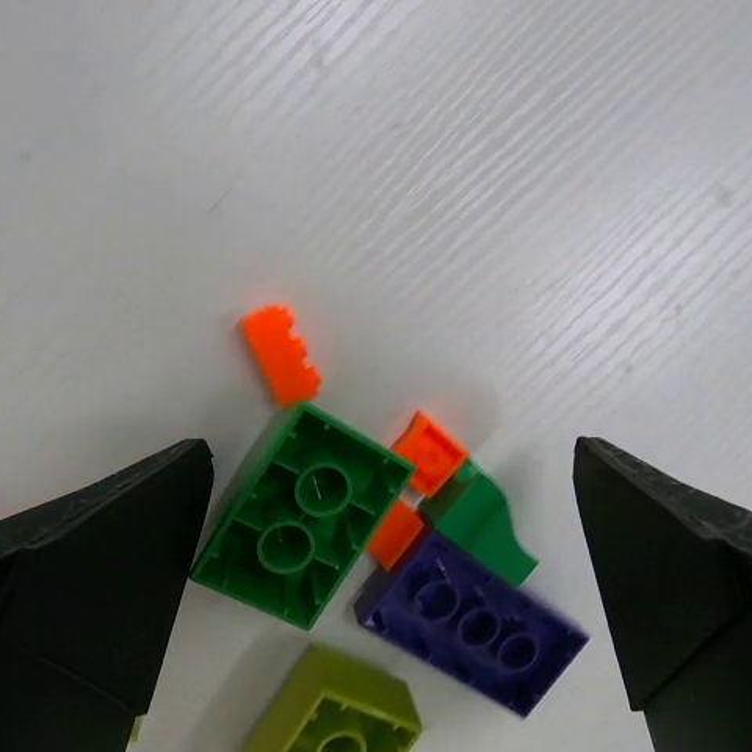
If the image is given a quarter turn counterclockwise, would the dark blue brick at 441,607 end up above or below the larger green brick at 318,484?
above
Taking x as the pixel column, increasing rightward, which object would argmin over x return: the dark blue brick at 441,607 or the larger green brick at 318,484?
the larger green brick
